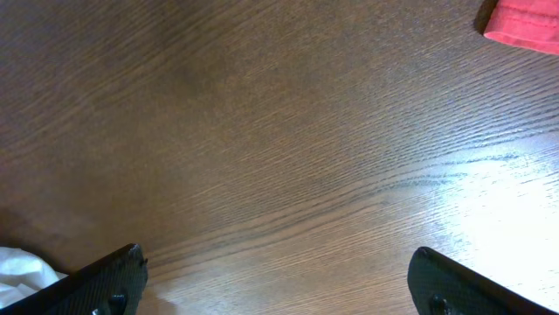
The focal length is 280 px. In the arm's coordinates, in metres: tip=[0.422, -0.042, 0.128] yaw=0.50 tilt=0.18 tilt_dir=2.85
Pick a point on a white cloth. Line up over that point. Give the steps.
White cloth: pixel (28, 275)
Spot straight below the gripper: (300, 150)
Error right in the image ≈ -0.294 m
Error up in the image ≈ -0.155 m
Image right, in the arm's axes = (cos(yaw), sin(yaw)) = (cos(0.50), sin(0.50)) = (0.878, 0.479)
Image up, in the arm's axes = (-sin(yaw), cos(yaw)) = (-0.479, 0.878)
Move = error right * image right + error up * image up = -0.294 * (0.878, 0.479) + (-0.155) * (-0.479, 0.878) = (-0.184, -0.277) m
Target = tip + move = (0.422, -0.042) + (-0.184, -0.277) = (0.238, -0.319) m
Length of the move = sqrt((-0.184)^2 + (-0.277)^2) = 0.333 m
Lined up before the move (within 0.02 m)? 0.333 >= 0.02, so no
